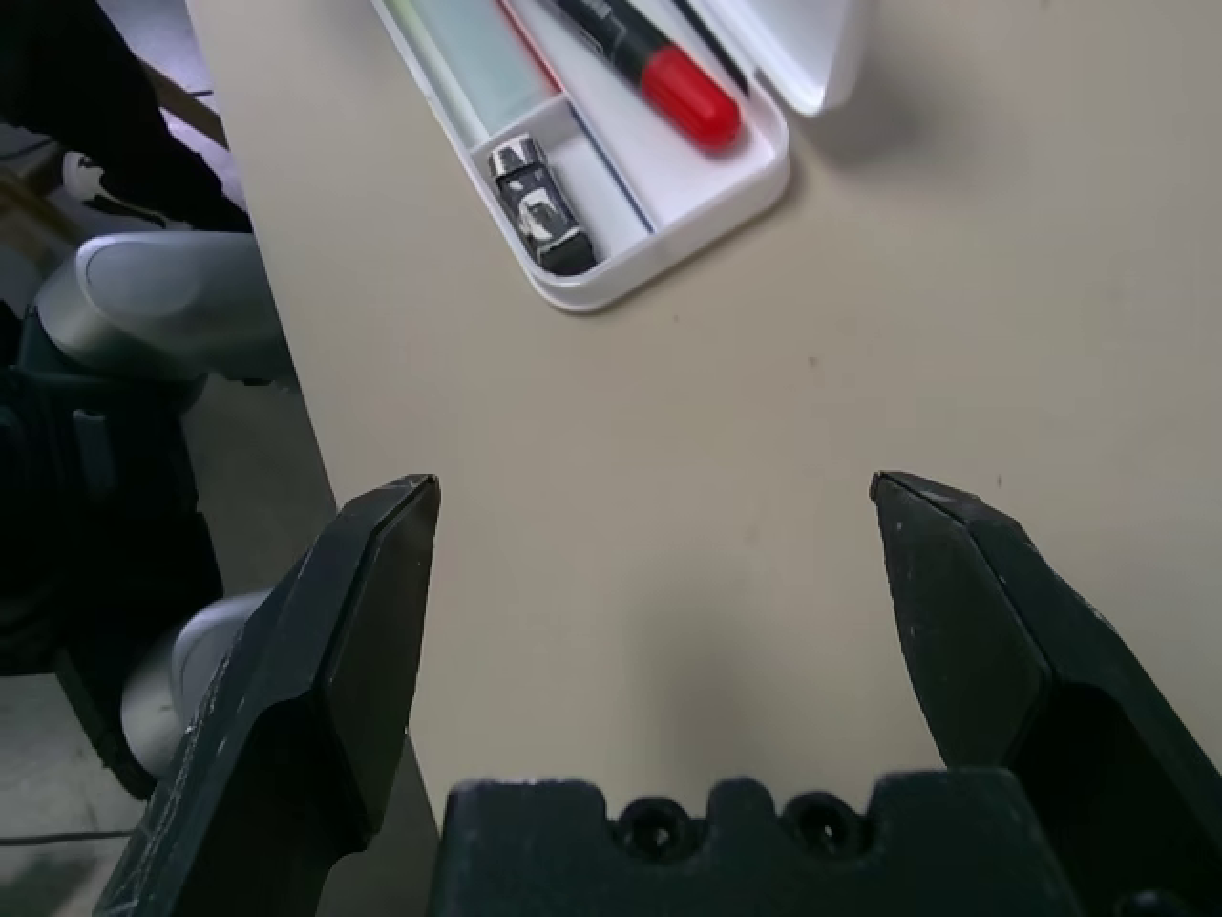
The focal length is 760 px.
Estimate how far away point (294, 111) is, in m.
0.28
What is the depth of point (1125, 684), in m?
0.07
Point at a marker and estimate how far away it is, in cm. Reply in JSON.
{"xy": [613, 27], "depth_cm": 23.0}
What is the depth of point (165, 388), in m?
0.45
